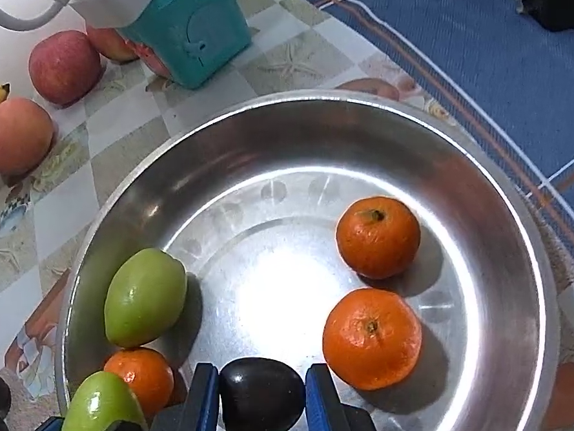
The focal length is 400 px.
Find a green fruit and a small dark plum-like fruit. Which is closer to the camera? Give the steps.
Green fruit: pixel (146, 297), depth ≈ 18.3 cm
Small dark plum-like fruit: pixel (260, 390), depth ≈ 11.9 cm
Depths: 11.9 < 18.3
Closer to the camera: small dark plum-like fruit
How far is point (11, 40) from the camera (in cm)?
31.9
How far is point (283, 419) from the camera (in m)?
0.120
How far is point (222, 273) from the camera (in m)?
0.210
